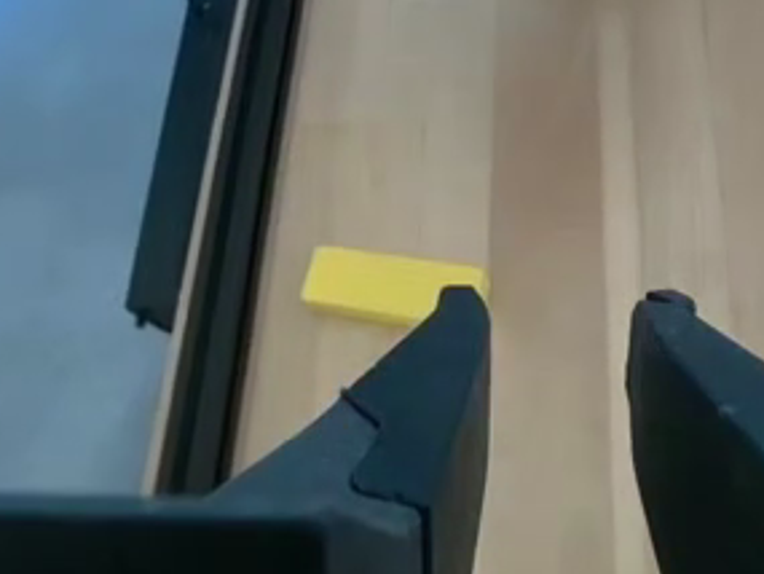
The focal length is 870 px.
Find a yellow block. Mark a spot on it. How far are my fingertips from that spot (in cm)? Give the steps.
Where the fingertips would meet: pixel (560, 333), depth ≈ 11.0 cm
Yellow block: pixel (373, 288), depth ≈ 34.6 cm
Forward = object depth - fingertip depth = 34.6 - 11.0 = 23.6 cm
Right of the fingertips ≈ -5.2 cm
Down from the fingertips ≈ 2.3 cm
Distance = √(forward² + right² + down²) = √(23.6² + (-5.2)² + 2.3²) = 24.3 cm
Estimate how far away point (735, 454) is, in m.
0.068
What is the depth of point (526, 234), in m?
0.354
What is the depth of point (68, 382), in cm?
131.0
